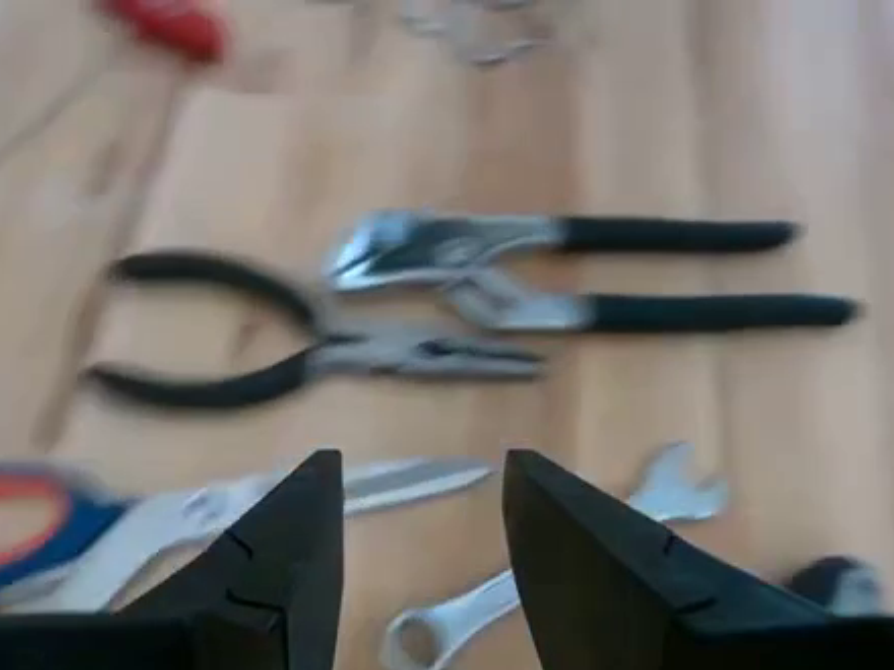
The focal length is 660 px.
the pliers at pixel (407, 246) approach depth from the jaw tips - 14.7 centimetres
